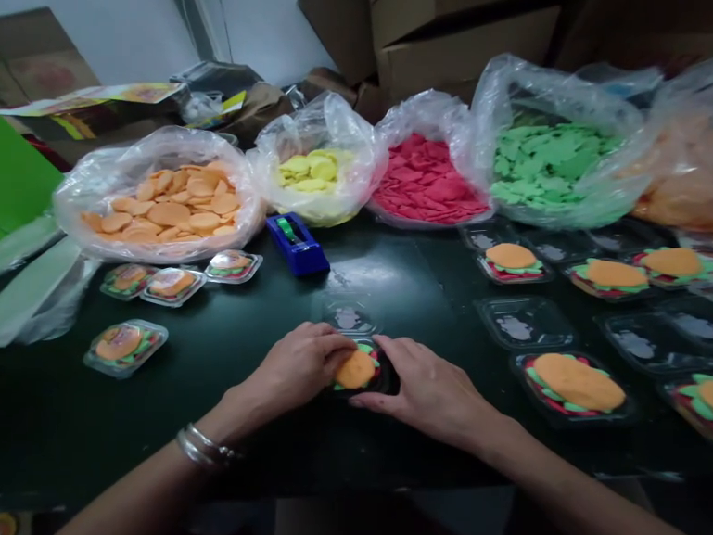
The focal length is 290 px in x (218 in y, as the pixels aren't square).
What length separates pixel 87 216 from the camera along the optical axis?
482mm

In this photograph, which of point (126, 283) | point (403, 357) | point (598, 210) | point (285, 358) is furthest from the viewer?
point (598, 210)

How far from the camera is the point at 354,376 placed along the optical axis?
295 mm

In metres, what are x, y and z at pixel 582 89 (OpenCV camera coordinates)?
(0.360, -0.382, 0.540)

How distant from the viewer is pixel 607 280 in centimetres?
42.4

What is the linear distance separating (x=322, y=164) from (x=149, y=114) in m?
0.786

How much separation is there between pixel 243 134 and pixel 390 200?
0.743m

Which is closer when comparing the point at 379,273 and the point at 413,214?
the point at 379,273

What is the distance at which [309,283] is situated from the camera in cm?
48.9

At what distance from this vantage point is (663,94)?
0.558 m

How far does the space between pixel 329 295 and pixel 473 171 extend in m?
0.408

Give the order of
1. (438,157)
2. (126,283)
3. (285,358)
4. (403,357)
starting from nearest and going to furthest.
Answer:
(285,358) → (403,357) → (126,283) → (438,157)

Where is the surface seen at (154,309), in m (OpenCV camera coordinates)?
(-0.316, 0.087, 0.409)

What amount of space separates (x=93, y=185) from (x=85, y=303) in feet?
1.289

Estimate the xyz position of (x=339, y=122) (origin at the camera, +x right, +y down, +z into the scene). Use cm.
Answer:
(-3.9, -38.5, 58.9)

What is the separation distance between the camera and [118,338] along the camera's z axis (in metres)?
0.320

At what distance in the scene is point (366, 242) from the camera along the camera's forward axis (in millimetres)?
565

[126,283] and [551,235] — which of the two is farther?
[551,235]

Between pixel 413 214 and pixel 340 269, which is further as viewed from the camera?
pixel 413 214

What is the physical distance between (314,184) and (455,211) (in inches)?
11.77

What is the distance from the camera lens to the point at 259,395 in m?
0.227

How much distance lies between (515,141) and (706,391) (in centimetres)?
55.7

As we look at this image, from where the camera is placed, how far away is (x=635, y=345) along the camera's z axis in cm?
37.6
